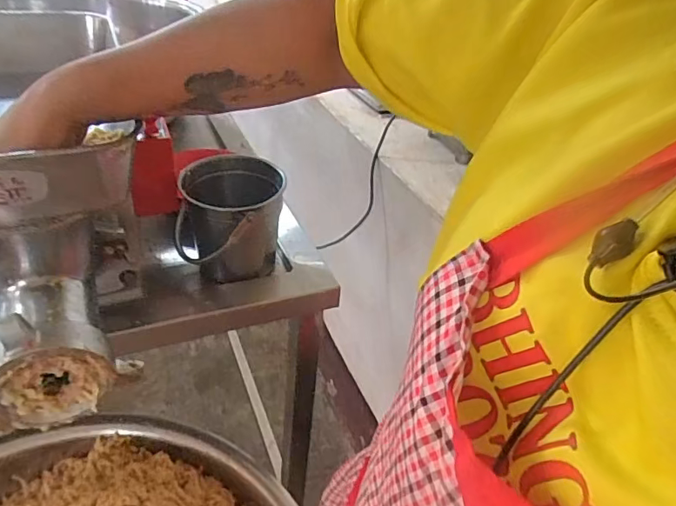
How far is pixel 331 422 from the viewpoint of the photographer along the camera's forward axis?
1.422 meters

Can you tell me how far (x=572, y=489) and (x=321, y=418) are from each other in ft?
4.290

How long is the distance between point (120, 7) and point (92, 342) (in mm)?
1117

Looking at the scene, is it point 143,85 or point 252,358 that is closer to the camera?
point 143,85

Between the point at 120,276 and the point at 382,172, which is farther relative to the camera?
the point at 382,172

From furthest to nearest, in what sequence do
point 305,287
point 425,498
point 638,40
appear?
point 305,287 → point 425,498 → point 638,40

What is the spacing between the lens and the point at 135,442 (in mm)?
686

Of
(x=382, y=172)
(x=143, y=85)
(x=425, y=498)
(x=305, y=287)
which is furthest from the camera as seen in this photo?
(x=382, y=172)

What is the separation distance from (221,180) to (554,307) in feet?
1.830

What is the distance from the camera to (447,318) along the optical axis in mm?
241

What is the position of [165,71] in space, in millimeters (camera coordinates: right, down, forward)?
(-119, -126, 341)

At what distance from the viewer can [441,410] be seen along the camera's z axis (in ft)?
0.783

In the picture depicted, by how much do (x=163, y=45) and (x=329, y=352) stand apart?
4.219ft

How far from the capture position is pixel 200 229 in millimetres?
684

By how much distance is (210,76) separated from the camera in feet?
1.152

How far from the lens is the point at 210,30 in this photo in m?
0.342

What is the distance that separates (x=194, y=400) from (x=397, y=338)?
67.0cm

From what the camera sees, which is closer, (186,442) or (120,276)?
(120,276)

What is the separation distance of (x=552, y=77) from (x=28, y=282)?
41.3 centimetres

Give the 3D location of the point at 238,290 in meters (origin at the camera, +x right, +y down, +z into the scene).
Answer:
(-0.129, 0.049, 0.646)

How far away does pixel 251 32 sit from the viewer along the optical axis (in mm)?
348

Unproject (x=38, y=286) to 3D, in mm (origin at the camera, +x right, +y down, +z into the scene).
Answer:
(-249, 28, 412)

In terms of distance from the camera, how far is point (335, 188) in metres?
1.255
